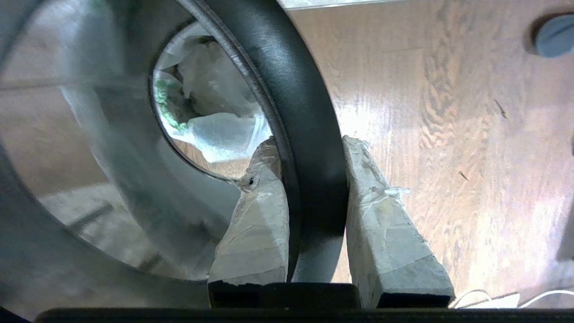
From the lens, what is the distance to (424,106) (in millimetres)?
849

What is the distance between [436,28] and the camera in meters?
0.779

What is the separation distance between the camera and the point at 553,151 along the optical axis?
38.62 inches

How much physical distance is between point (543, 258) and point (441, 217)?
540 mm

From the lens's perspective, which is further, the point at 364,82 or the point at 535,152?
the point at 535,152

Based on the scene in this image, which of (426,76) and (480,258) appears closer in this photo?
(426,76)

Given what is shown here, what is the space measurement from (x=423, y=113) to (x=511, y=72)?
0.301 metres

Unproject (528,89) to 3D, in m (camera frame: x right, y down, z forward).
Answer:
(0.753, -0.232, 0.896)

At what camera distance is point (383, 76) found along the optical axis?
2.613ft

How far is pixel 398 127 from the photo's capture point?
857 mm

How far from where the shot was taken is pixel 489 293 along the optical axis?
3.833ft

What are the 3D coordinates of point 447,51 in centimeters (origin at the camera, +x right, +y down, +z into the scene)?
(44.8, -31.6, 80.6)

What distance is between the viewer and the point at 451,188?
0.965 meters

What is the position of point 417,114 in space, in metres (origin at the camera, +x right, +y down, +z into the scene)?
(0.382, -0.146, 0.854)

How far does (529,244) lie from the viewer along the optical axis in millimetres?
1109

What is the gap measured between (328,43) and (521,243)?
106.3 cm

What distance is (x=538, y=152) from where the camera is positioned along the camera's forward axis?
97.5 cm

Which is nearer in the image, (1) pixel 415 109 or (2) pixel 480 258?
(1) pixel 415 109

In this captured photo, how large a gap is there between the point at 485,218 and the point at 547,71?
51.4cm

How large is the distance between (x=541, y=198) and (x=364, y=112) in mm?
788

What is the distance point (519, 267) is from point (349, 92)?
102.8 centimetres
